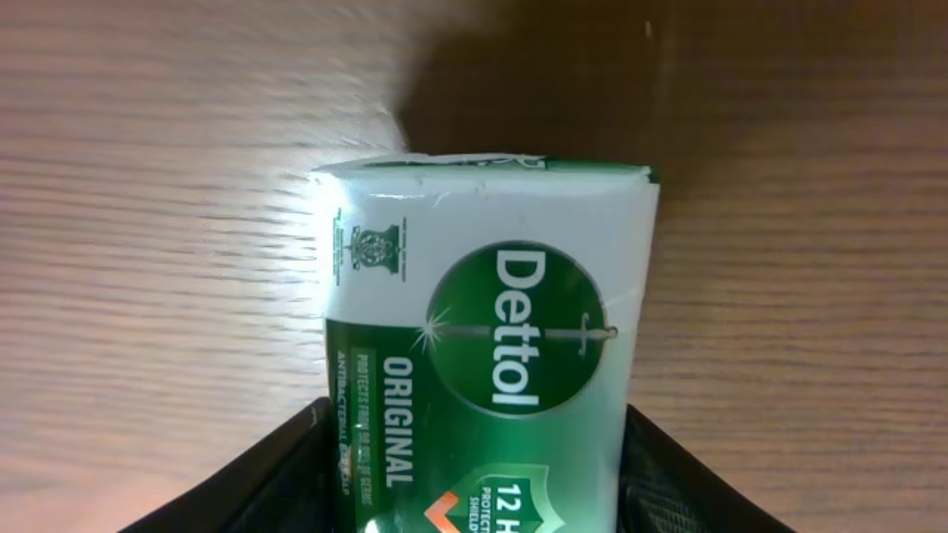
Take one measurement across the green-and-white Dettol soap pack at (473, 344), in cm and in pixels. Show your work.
Actual span ≈ 4.6 cm
Endpoints: (326, 344), (633, 344)
Apparent span = 633 − 326 = 307 px
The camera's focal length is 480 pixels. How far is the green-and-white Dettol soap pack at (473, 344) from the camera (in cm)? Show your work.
Depth = focal length × actual span ÷ apparent span = 480 × 4.6 ÷ 307 = 7.2 cm
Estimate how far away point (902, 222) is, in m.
0.11
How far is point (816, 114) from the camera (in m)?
0.10
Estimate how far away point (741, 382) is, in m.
0.13
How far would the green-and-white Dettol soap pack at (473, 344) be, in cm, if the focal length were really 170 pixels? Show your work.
Depth = focal length × actual span ÷ apparent span = 170 × 4.6 ÷ 307 = 2.5 cm
